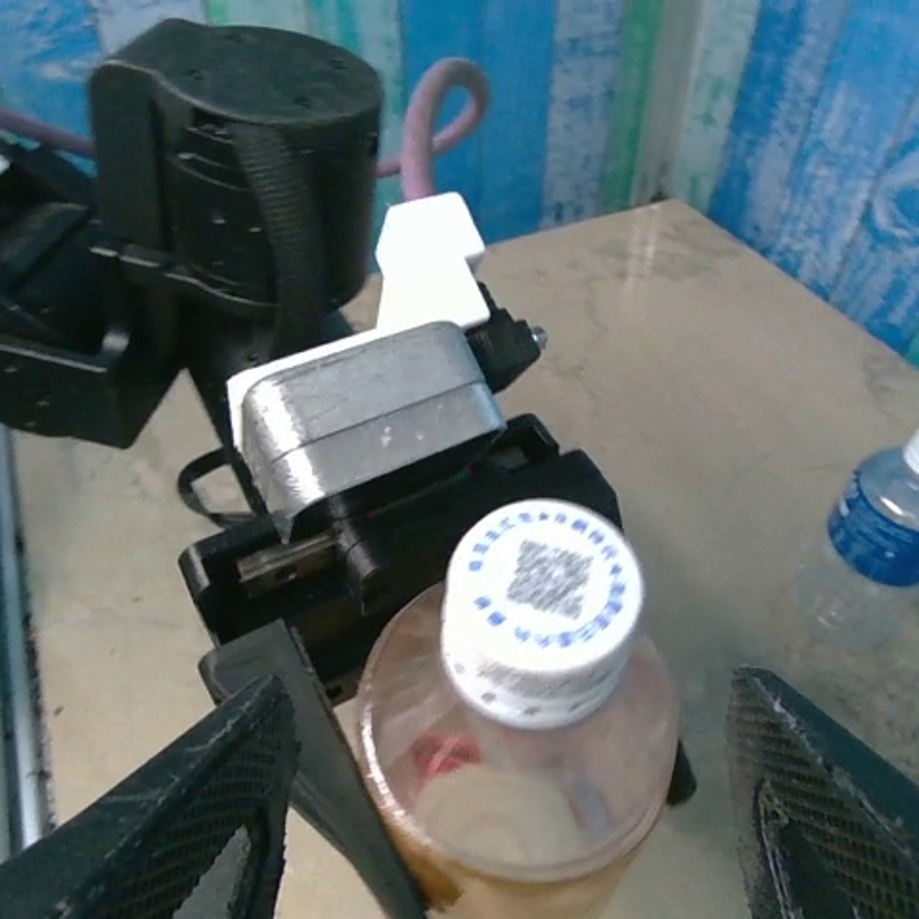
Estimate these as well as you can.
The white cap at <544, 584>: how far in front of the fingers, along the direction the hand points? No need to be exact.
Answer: 2 centimeters
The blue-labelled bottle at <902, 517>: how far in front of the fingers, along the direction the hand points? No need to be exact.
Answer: 26 centimeters
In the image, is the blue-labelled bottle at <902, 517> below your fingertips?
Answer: no
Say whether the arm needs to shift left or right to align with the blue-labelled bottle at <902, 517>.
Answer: right
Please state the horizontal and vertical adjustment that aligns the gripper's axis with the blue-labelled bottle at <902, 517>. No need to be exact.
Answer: right 20 centimeters, down 13 centimeters
